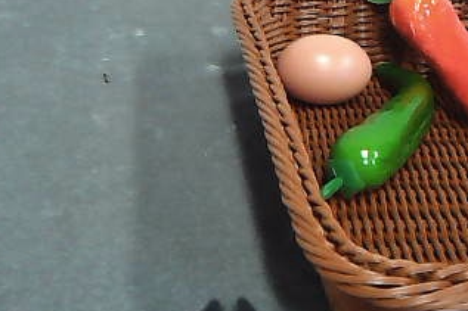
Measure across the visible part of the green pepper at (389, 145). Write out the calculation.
True size ~ 3.3 cm
Edge pixels: (355, 126), (409, 156)
Size in the image = sqrt((409 - 355)**2 + (156 - 126)**2) = 62 px
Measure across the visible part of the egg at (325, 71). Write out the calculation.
True size ~ 4.4 cm
Edge pixels: (314, 35), (336, 102)
Size in the image = sqrt((336 - 314)**2 + (102 - 35)**2) = 71 px
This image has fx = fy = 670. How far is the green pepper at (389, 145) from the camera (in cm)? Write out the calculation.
Depth = focal length * true size / size in the image = 670 * 3.3 / 62 = 35.7 cm
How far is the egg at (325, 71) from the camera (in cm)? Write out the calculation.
Depth = focal length * true size / size in the image = 670 * 4.4 / 71 = 41.5 cm
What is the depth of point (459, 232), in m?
0.325
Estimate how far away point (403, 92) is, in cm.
39.5
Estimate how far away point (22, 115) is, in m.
0.416
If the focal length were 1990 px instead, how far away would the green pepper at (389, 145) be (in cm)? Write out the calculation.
Depth = focal length * true size / size in the image = 1990 * 3.3 / 62 = 105.9 cm
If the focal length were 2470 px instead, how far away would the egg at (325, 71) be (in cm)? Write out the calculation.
Depth = focal length * true size / size in the image = 2470 * 4.4 / 71 = 153.1 cm
